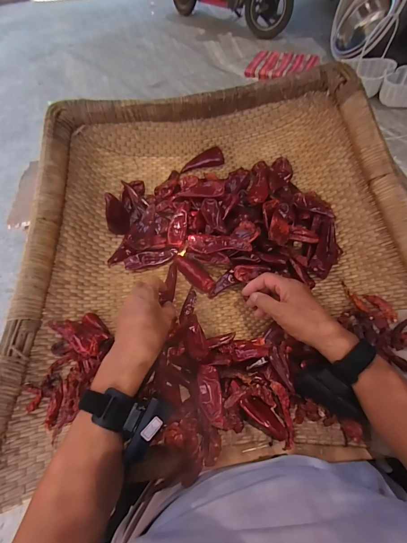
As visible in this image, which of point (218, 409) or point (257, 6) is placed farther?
point (257, 6)

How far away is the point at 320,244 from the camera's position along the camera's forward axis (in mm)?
476

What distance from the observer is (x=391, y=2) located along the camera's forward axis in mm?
1653

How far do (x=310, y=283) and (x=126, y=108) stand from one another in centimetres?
44.6

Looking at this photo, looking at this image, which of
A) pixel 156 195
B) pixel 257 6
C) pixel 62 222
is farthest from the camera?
pixel 257 6

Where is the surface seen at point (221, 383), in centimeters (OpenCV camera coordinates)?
(2.3, 14.2, 37.2)

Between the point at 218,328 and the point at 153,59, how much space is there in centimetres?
242.6

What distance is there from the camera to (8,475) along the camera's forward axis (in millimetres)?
328

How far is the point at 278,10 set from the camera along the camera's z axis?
6.983ft

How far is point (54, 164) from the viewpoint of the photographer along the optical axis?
1.632 feet

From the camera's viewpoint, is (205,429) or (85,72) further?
(85,72)

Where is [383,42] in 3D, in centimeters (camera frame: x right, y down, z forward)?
(101.0, -127.9, 163.5)

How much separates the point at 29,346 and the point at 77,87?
230.9 centimetres

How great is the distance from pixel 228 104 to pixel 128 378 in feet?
1.620

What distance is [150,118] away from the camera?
548 millimetres

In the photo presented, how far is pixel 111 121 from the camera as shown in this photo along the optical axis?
1.786ft

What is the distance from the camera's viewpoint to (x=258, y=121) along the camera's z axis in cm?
58.3

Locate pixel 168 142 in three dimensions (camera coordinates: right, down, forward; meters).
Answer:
(-0.071, -0.264, 0.596)

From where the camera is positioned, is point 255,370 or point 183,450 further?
point 255,370

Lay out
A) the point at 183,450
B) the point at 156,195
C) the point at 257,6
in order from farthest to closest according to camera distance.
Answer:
1. the point at 257,6
2. the point at 156,195
3. the point at 183,450

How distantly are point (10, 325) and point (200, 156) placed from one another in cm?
44.6

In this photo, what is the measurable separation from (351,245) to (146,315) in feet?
1.156

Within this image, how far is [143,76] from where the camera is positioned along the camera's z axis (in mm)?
2060
